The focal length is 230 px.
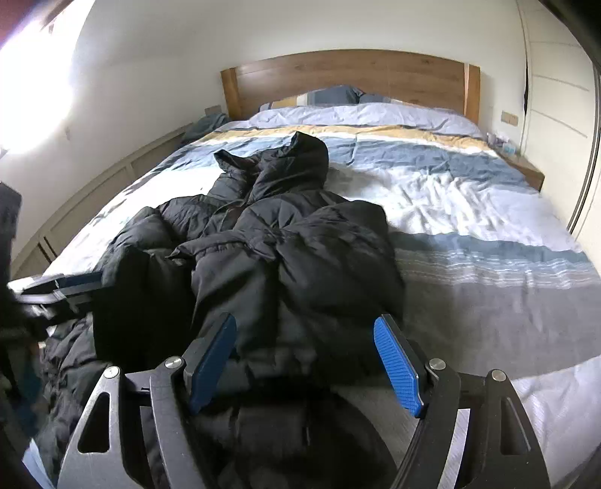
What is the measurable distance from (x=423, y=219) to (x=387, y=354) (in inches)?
14.72

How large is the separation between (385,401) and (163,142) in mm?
2043

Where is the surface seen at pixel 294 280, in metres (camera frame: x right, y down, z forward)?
(-0.010, 0.021, 0.201)

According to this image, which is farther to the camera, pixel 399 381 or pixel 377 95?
pixel 377 95

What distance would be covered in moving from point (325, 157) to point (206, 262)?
403 millimetres

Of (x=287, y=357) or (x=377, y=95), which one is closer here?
(x=287, y=357)

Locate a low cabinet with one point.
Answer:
[94,196]

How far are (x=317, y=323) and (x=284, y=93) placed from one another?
5.530 ft

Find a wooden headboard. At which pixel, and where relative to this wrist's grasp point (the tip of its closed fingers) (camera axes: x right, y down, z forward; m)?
(349, 79), offset (0.292, -1.205, 1.058)

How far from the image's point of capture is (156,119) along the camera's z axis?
50.89 inches

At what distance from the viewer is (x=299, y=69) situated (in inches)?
47.52

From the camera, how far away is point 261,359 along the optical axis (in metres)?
0.176

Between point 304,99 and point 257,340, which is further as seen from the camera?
point 304,99

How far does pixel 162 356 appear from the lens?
0.167 meters

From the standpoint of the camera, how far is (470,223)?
374mm

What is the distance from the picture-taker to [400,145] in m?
0.767

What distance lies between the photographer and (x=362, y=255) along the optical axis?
0.732ft

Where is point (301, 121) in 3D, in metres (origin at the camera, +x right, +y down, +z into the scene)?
(-0.026, -0.760, 1.150)

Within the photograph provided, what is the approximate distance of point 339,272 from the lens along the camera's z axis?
20.7cm
